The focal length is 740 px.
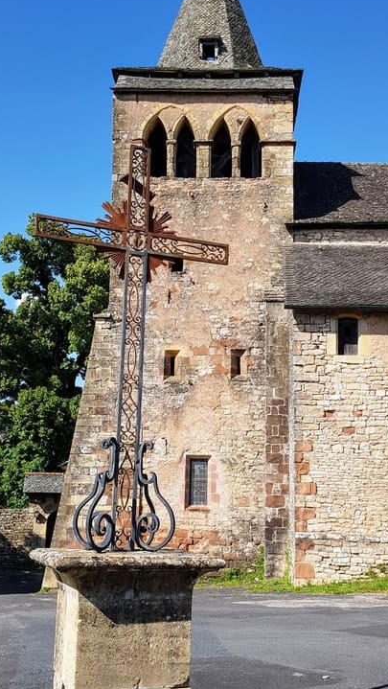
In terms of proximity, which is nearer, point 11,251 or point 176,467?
point 176,467

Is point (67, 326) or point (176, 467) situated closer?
point (176, 467)

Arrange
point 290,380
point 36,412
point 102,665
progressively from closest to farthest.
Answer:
point 102,665, point 290,380, point 36,412

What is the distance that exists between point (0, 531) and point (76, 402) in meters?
5.10

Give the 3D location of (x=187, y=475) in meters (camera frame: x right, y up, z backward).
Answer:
(-0.15, -2.94, -16.46)

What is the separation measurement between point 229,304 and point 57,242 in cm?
1219

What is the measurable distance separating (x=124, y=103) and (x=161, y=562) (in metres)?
16.5

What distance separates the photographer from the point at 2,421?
2657 centimetres

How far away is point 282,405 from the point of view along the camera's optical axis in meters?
16.2

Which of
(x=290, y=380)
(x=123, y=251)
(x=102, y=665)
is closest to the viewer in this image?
(x=102, y=665)

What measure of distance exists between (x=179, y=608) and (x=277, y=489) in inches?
463

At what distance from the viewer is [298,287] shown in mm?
15893

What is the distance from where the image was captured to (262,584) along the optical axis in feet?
50.0

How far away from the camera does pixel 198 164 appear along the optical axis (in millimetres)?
18544

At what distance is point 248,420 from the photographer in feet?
54.9

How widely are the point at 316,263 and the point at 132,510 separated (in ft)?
42.1

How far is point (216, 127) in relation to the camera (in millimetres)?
18858

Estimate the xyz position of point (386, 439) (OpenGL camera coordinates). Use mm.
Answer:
(3933, -1937, -15009)

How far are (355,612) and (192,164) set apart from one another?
12.5m

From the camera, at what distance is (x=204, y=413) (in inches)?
662

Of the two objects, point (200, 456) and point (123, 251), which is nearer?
point (123, 251)

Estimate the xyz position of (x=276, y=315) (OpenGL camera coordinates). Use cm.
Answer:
(189, 66, -1695)

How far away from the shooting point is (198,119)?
18824 millimetres
